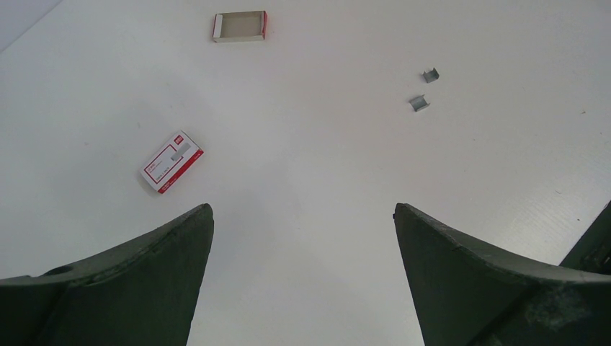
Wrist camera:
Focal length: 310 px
Operator: How long do you think the small red-and-white box at (179,153) is? Give it in cm. No need to be exact. Use a full sentence.
Robot: Along its longest axis, the small red-and-white box at (179,153) measures 7 cm.
